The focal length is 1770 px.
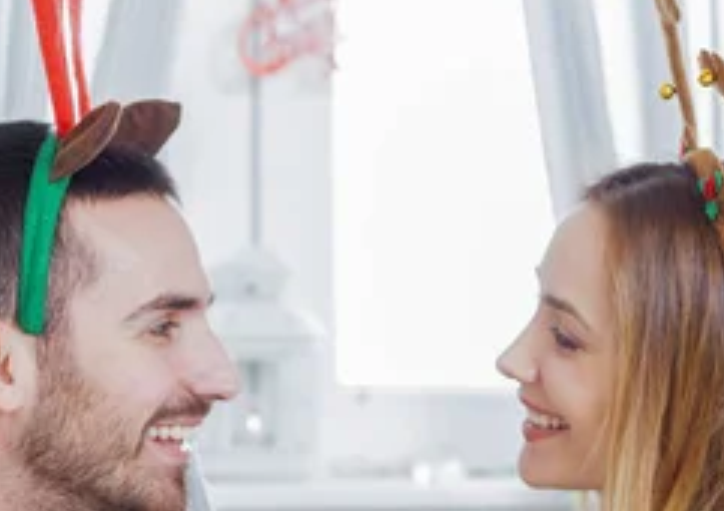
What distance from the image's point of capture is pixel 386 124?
2212 mm

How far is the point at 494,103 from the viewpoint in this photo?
2251 millimetres

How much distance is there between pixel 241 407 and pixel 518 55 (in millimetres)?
594

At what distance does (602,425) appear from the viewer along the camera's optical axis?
1.44m

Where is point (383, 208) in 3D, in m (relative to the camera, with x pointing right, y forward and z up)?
(0.03, 2.21, 0.06)

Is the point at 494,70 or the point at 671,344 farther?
the point at 494,70

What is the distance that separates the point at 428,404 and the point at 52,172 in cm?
94

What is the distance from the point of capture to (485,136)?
2.25m

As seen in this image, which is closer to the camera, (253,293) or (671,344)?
(671,344)

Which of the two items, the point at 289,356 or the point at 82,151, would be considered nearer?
the point at 82,151

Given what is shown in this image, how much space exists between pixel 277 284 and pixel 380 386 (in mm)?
248

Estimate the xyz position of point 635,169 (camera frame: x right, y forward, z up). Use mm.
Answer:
(225, 1498, 70)

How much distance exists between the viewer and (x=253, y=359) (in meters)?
2.01

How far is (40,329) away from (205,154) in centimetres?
78

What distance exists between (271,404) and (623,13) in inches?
22.8

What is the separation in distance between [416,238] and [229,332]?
0.35 m

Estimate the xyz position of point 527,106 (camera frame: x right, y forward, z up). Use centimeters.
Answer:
(21, 227, 18)

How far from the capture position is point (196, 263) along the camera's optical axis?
142 centimetres

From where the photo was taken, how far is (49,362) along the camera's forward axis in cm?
135

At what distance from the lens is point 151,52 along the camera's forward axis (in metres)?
1.81

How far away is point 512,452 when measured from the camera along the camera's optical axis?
7.25 feet
